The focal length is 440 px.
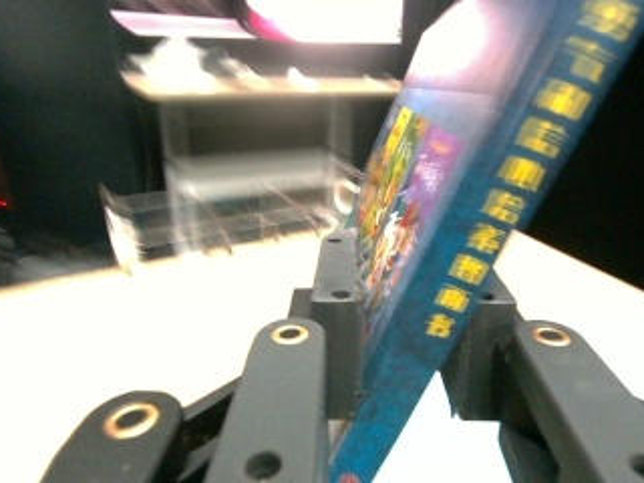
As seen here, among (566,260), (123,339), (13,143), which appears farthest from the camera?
(13,143)

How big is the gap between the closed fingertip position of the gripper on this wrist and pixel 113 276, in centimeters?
51.1

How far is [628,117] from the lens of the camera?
1175 millimetres

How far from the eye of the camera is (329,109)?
2.06m

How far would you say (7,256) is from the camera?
177.4cm

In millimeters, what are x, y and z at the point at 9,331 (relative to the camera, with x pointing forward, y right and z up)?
(452, -308, -89)

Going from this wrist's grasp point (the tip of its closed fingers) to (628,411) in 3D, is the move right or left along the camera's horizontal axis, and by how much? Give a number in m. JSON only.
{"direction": "right", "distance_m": 0.021}

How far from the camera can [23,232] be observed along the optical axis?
1880 millimetres

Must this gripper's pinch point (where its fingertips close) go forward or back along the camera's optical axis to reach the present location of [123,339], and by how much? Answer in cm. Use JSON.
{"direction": "forward", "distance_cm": 33.0}

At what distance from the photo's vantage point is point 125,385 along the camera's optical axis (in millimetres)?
388

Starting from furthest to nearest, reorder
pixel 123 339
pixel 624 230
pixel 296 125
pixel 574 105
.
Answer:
pixel 296 125
pixel 624 230
pixel 123 339
pixel 574 105

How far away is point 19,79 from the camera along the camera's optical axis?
1.58 metres

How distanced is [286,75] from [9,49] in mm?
926

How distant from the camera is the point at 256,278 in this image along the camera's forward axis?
0.55 meters

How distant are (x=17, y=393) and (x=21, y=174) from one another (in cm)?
169.3

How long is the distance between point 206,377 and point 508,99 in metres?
0.39

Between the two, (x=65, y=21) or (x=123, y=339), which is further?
(x=65, y=21)

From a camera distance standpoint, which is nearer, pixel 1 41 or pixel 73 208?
pixel 1 41

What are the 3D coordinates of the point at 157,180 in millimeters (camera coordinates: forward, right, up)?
(1986, -720, 272)

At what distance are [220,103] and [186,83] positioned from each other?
21.44 inches

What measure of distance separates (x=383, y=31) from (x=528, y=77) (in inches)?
81.36

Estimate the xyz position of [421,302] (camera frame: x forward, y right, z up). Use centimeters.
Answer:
(7.1, 1.7, -1.0)

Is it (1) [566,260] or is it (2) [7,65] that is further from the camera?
(2) [7,65]

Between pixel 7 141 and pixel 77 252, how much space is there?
19.65 inches

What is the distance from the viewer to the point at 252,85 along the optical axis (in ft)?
4.95

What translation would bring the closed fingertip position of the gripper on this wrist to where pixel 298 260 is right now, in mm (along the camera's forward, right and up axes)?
(481, -48, -18)

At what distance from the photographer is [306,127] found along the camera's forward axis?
2194mm
